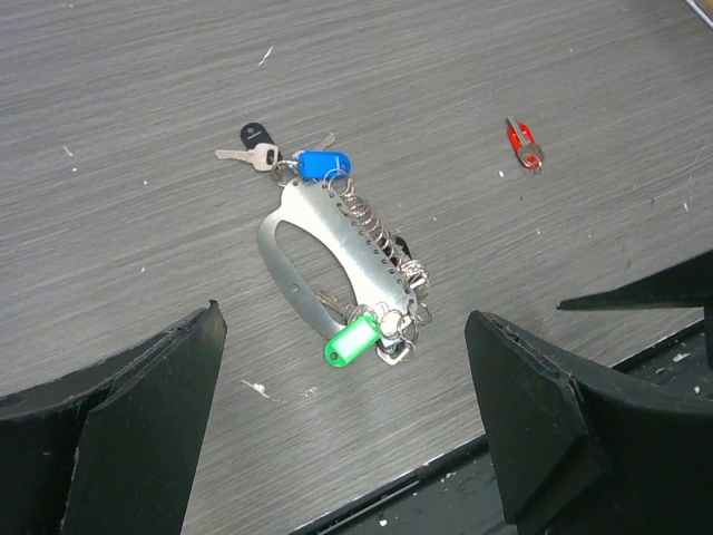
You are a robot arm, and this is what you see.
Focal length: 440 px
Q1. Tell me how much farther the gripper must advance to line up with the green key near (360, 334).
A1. 3.6 inches

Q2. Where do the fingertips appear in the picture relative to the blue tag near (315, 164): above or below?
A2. below

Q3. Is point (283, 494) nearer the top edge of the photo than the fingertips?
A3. no

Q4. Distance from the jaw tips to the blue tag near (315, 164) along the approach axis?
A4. 8.4 inches

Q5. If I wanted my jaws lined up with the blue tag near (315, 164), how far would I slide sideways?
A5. left 1.1 inches

